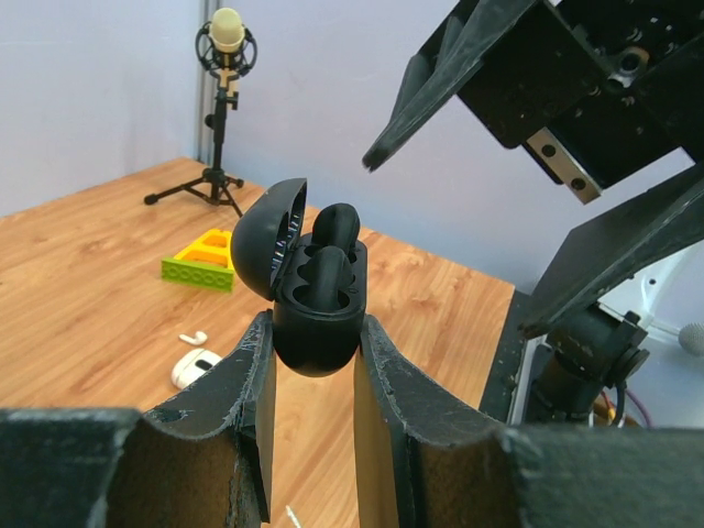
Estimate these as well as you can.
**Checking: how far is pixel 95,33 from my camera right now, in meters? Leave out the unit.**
0.69

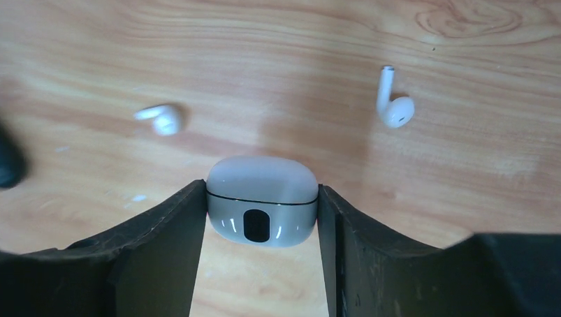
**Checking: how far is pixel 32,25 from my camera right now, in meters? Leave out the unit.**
0.19

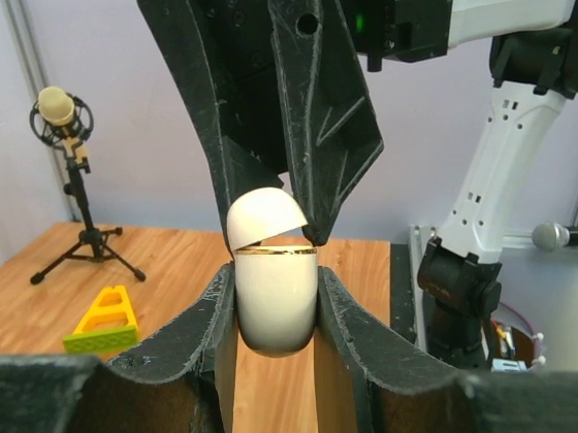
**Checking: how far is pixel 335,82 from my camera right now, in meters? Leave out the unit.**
0.18

